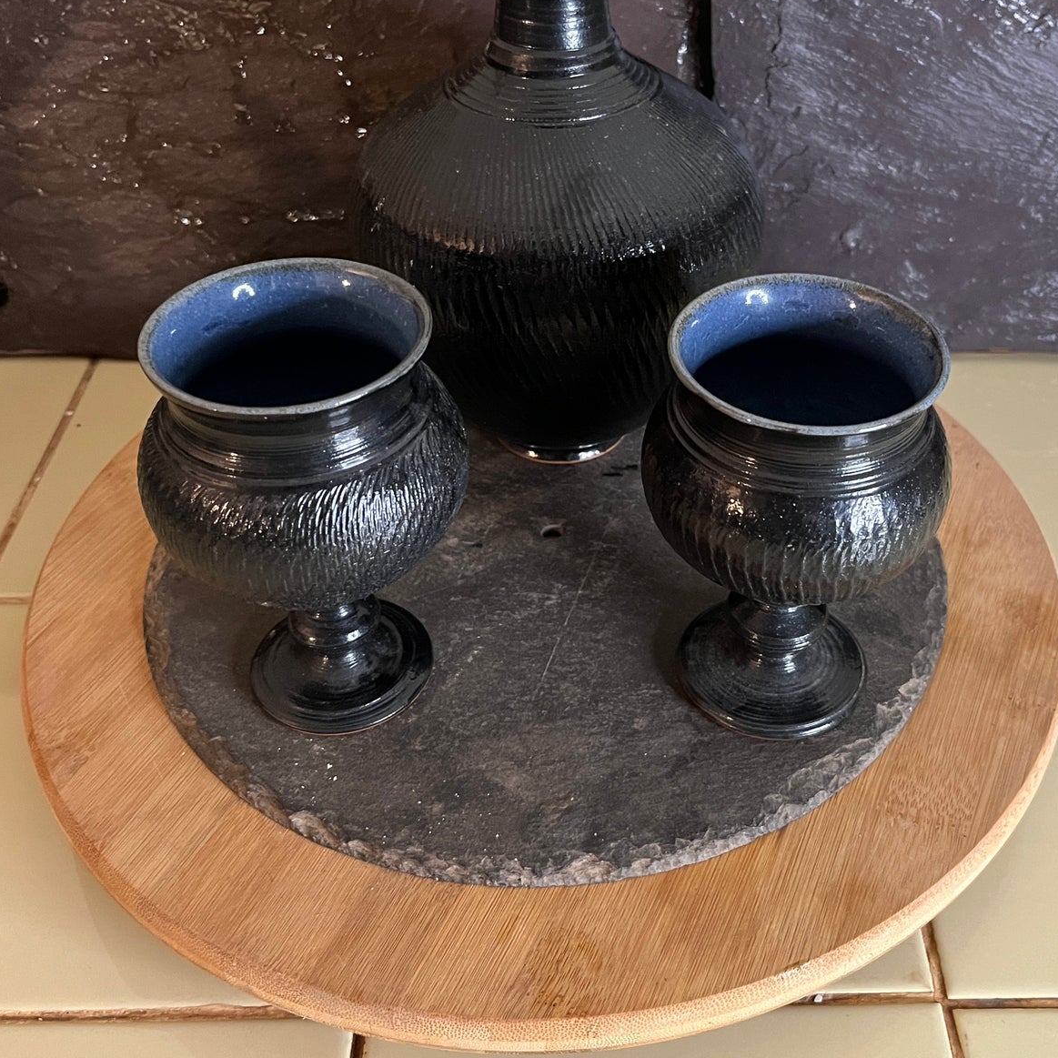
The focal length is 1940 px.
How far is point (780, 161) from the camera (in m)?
0.87
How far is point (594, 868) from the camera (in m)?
0.62
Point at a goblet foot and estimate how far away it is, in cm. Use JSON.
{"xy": [771, 668], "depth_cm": 67.1}
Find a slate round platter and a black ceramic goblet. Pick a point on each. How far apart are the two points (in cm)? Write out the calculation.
Slate round platter: at (539, 697), depth ≈ 67.2 cm
Black ceramic goblet: at (305, 472), depth ≈ 59.4 cm
Gap across the image ≈ 10.5 cm
Depth gap = 67.2 − 59.4 = 7.8 cm
Total distance = √(gap across the image² + depth gap²) = √(10.5² + 7.8²) = 13.1 cm
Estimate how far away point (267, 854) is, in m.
0.62
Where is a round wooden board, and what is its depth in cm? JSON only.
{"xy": [544, 933], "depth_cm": 60.3}
